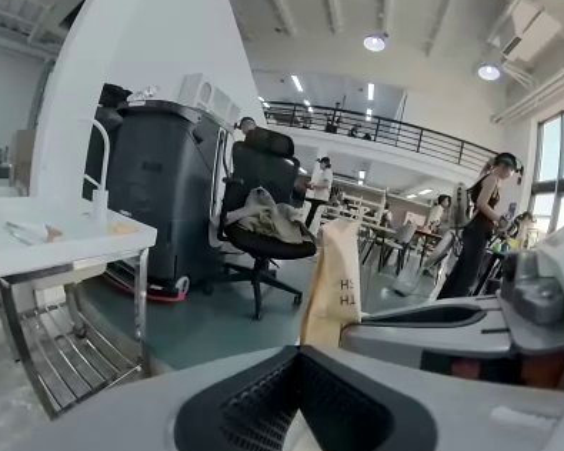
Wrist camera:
> Which lies at the greater depth: pixel [150, 166] or pixel [210, 180]?
pixel [210, 180]
> How far off is pixel [172, 116] from whoever took this picture?
0.97 meters
> If I drew a straight line from pixel [210, 180] to pixel [172, 116], how long would it be?
0.42 meters
> For pixel [183, 72] and pixel [304, 49], whose distance to the camera is larger?
pixel [304, 49]
